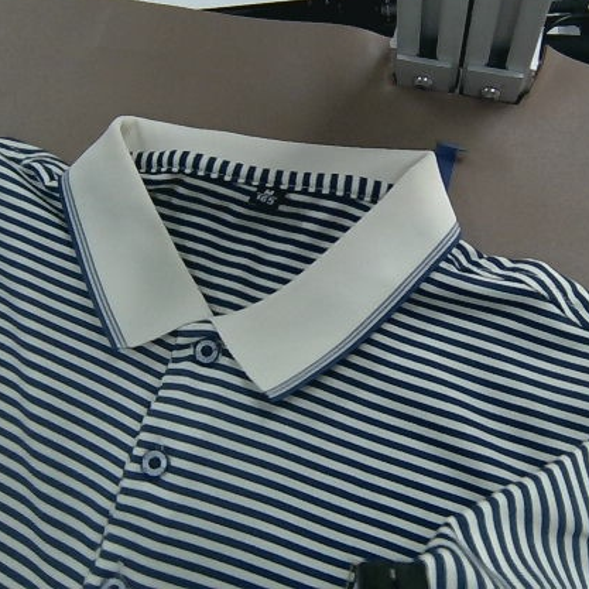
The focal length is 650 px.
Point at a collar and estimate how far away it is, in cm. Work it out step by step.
Position in the image: (288, 335)
Opposite edges: (75, 243), (417, 283)
Span in the image = sqrt((417 - 75)^2 + (283 - 243)^2) = 344 px
Real span: about 16.0 cm
Distance from the camera = focal length * real span / span in the image = 650 * 16.0 / 344 = 30.2 cm
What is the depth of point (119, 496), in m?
0.262
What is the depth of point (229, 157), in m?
0.316
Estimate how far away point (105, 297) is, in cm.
29.6
